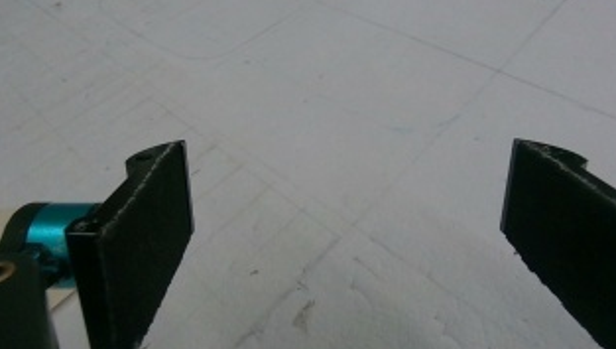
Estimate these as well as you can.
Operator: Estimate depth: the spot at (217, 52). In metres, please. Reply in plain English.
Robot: 0.256 m, roughly.
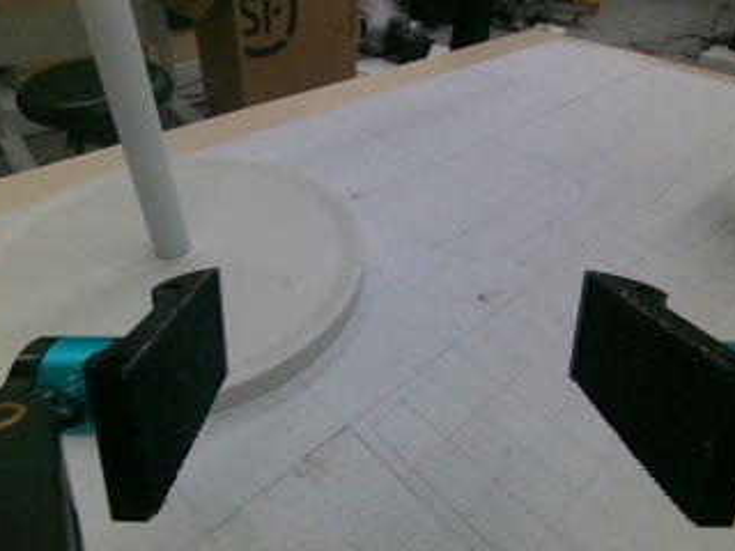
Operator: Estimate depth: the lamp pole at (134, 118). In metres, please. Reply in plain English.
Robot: 0.214 m, roughly.
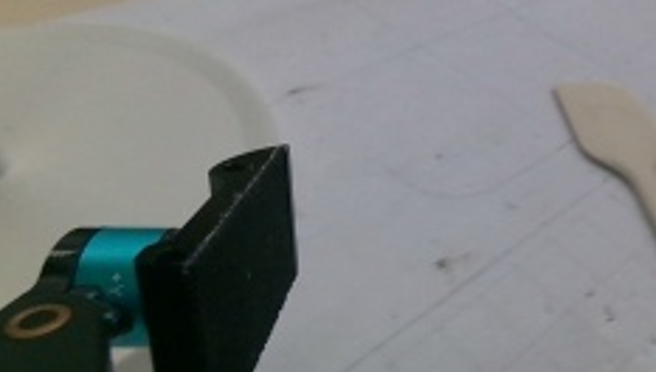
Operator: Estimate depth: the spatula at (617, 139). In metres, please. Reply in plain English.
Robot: 0.262 m, roughly.
